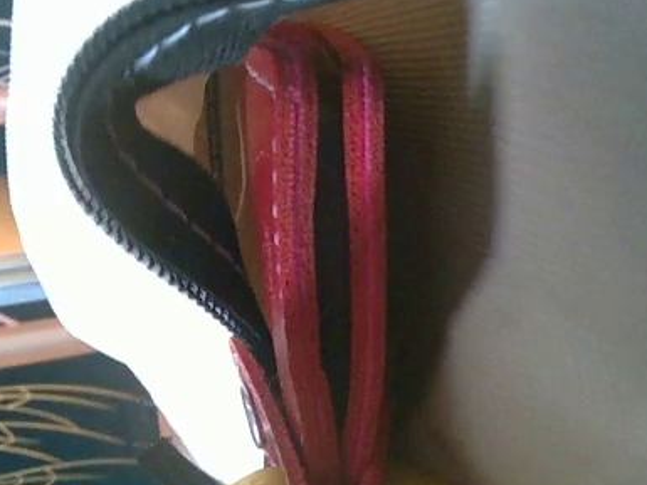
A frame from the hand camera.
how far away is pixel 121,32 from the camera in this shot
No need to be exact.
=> Roughly 6 cm.
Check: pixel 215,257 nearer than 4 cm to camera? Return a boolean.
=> False
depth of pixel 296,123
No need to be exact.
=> Estimated at 7 cm.
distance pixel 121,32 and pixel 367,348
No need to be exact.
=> Just about 4 cm.
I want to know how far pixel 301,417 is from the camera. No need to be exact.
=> Roughly 7 cm from the viewpoint.
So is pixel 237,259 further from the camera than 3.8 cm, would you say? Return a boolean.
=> True
